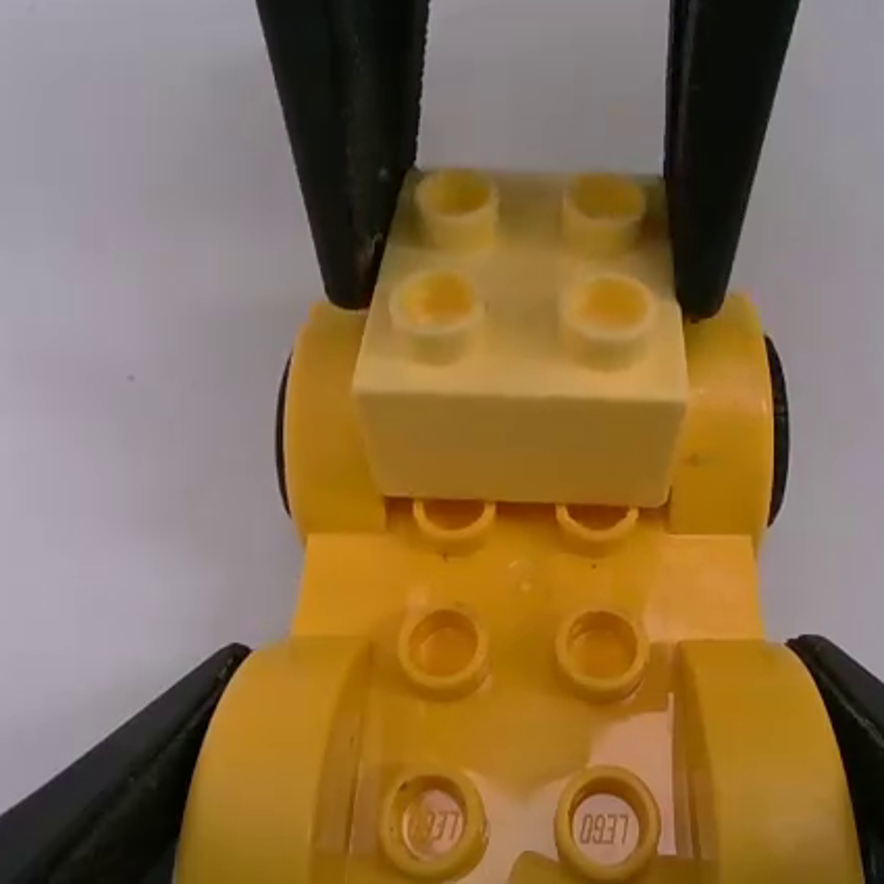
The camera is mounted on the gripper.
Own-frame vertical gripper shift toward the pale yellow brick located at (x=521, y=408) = up
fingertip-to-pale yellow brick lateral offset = left 0.001 metres
